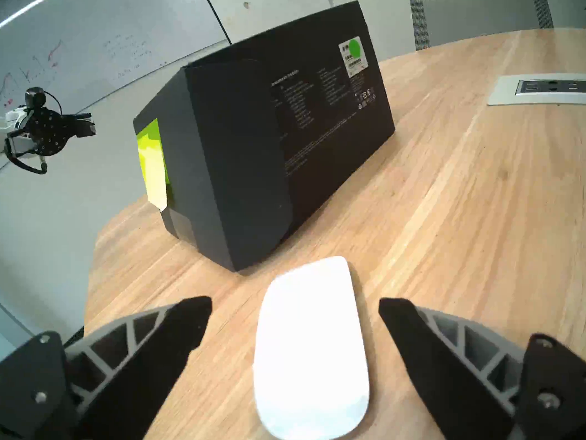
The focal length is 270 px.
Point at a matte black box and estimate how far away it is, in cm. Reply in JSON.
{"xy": [261, 151], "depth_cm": 19.3}
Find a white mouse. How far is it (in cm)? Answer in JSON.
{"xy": [310, 379], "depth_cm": 11.9}
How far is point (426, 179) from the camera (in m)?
0.22
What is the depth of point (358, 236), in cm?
20.4
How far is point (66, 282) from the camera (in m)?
1.60
